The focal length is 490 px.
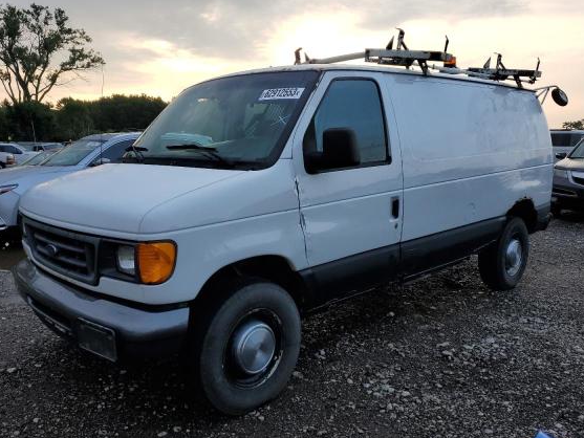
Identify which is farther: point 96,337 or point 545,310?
point 545,310

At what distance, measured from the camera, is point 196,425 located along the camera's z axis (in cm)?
286

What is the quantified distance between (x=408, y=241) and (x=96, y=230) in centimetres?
235

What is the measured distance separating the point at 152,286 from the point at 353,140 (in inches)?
56.8

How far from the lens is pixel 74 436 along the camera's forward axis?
275 centimetres

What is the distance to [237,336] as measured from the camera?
9.32 feet

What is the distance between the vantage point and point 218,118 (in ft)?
11.4

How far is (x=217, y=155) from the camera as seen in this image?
3023mm

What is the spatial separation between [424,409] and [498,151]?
279 cm

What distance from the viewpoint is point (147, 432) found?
9.20 ft

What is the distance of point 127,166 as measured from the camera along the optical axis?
11.1ft

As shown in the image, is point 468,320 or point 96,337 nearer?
point 96,337

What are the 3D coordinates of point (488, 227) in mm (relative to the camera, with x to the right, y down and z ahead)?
(1894, 87, 4764)

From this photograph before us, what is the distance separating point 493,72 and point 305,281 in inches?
141

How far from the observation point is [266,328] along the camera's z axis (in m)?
2.96

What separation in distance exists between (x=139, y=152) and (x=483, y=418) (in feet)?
9.61

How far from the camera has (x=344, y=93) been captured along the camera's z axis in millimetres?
3433

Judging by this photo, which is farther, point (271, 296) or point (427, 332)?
point (427, 332)

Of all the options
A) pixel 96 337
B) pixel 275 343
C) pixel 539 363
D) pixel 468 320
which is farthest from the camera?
pixel 468 320

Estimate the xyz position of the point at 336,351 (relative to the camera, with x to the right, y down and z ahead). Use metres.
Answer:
(0.35, 1.05, 3.85)

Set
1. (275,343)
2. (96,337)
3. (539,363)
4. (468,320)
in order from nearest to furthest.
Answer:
1. (96,337)
2. (275,343)
3. (539,363)
4. (468,320)

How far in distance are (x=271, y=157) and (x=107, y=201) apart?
3.20 ft

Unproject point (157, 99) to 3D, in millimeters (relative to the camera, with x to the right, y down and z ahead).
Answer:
(-15355, -13710, 55600)
